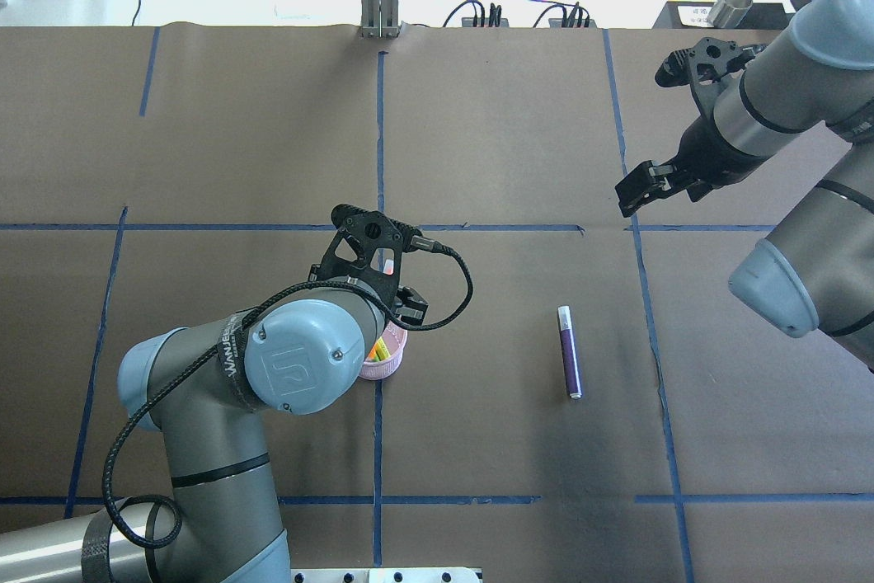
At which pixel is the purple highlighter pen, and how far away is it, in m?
(566, 321), 0.837 m
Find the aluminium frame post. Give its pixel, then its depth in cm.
(379, 18), 99.2 cm
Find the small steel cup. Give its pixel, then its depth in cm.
(723, 13), 107.7 cm
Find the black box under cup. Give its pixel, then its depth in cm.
(676, 16), 109.9 cm
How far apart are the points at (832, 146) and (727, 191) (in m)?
0.212
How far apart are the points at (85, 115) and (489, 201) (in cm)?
69.1
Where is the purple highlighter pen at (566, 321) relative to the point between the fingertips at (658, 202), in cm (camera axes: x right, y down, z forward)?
-7.4, 15.1, 13.1
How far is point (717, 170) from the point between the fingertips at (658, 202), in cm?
14.6
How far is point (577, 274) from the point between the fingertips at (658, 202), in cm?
19.3
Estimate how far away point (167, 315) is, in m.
0.848
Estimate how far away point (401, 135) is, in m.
0.957
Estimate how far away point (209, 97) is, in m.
0.980
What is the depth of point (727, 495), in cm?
76.2
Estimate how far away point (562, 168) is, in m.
0.936
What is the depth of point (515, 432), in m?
0.789
